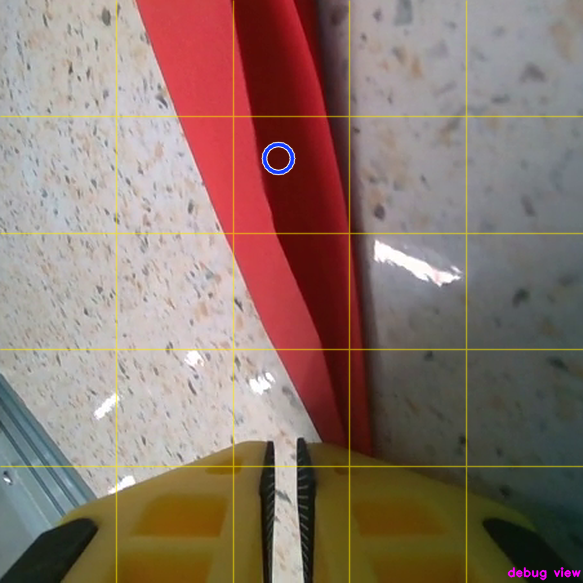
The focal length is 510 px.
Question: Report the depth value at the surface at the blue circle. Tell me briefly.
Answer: About 7.3 centimeters from the camera.

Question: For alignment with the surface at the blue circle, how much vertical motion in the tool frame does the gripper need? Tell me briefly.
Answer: Just 5.6 centimeters up.

